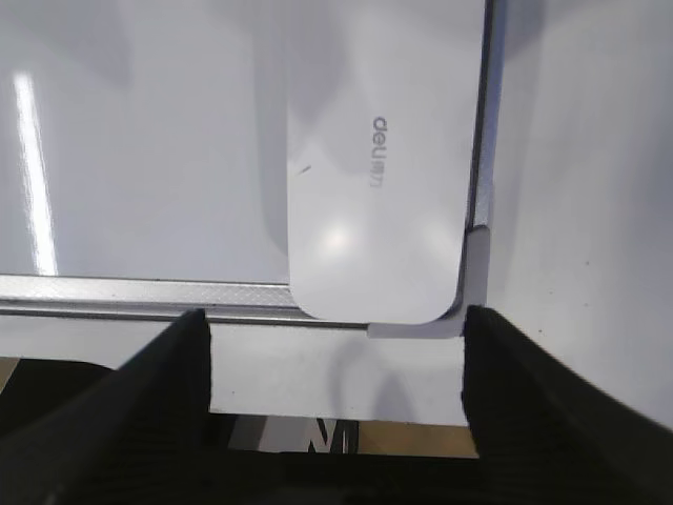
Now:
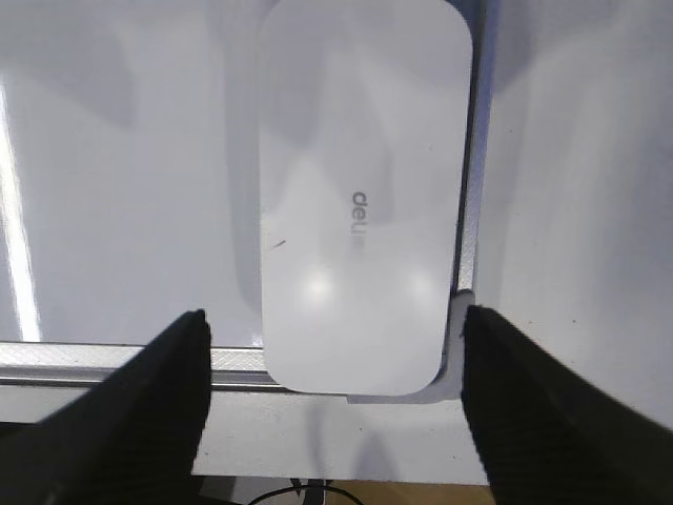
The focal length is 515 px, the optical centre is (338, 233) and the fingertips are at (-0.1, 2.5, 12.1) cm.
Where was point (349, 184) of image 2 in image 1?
[370, 112]
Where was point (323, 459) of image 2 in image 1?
[343, 399]
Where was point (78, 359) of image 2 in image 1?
[114, 293]
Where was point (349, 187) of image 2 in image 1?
[370, 114]
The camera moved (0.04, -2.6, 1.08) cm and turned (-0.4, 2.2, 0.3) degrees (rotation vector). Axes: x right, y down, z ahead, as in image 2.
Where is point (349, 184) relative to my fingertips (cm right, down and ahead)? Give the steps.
Match in image 1: (370, 112)
Lens distortion: small
Without the rotation = (370, 112) rotated by (0.4, -2.2, -0.3) degrees = (350, 108)
Parallax in y = 108 - 184 = -76 px
Pixels from centre = 108 - 233 = -125 px
Depth = (focal length * move down - pixels from centre * move ahead) / parallax = (515 * (-2.6) - (-125) * 1.08) / (-76) = (-1339 - (-135)) / (-76) = -1204 / (-76) = 15.8 cm
Right of the camera = (x - centre x) * depth / focal length = (349 - 338) * 15.8 / 515 = 0.3 cm
Down from the camera = (y - centre y) * depth / focal length = (184 - 233) * 15.8 / 515 = -1.5 cm
From the fingertips = (right, down, depth) - fingertips = (0.3, -1.5, 15.8) - (-0.1, 2.5, 12.1) = (0.4, -4.0, 3.7) cm
If I closed now, would that point be between the fingertips? no
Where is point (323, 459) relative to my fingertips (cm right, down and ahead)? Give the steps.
Match in image 1: (343, 399)
Lens distortion: small
Without the rotation = (343, 399) rotated by (0.4, -2.2, -0.3) degrees = (324, 395)
Parallax in y = 395 - 459 = -64 px
Pixels from centre = 395 - 233 = 162 px
Depth = (focal length * move down - pixels from centre * move ahead) / parallax = (515 * (-2.6) - 162 * 1.08) / (-64) = (-1339 - 174.96) / (-64) = -1513.96 / (-64) = 23.7 cm
Right of the camera = (x - centre x) * depth / focal length = (323 - 338) * 23.7 / 515 = -0.7 cm
Down from the camera = (y - centre y) * depth / focal length = (459 - 233) * 23.7 / 515 = 10.4 cm
From the fingertips = (right, down, depth) - fingertips = (-0.7, 10.4, 23.7) - (-0.1, 2.5, 12.1) = (-0.6, 7.9, 11.6) cm
If I closed now, would that point be between the fingertips? no
